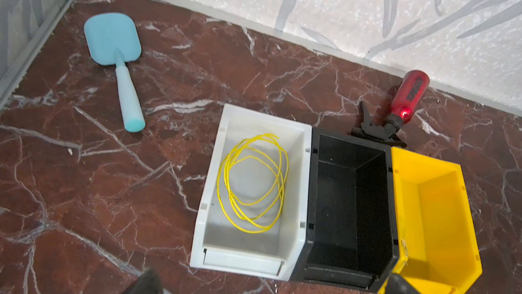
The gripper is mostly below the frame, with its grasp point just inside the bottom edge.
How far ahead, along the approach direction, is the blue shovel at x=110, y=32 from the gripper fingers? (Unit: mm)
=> about 369 mm
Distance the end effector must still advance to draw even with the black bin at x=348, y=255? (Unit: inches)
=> about 8.0 in
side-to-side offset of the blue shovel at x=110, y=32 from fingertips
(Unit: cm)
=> 24.3 cm left
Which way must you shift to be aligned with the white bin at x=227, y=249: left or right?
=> left
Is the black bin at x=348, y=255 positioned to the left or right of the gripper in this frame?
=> right
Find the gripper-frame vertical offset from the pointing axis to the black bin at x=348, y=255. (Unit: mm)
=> 217 mm down
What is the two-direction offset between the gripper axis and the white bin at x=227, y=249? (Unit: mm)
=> 47 mm left / 150 mm down
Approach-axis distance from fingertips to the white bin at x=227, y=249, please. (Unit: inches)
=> about 6.1 in
